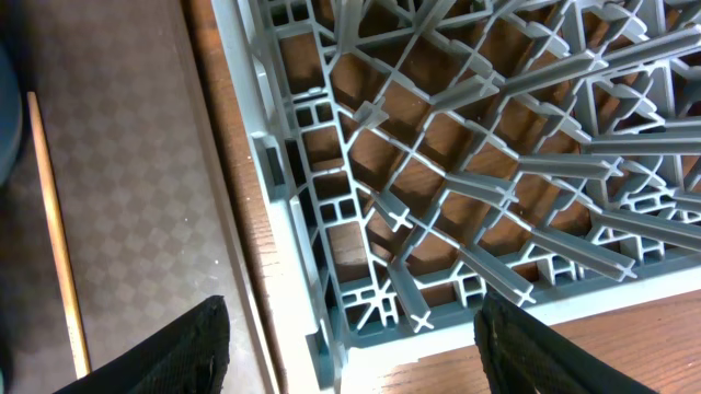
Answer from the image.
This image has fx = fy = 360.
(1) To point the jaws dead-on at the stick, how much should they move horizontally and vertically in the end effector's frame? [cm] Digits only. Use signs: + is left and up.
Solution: 20.3, -13.4
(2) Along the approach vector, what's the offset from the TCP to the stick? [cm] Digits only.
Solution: 12.3
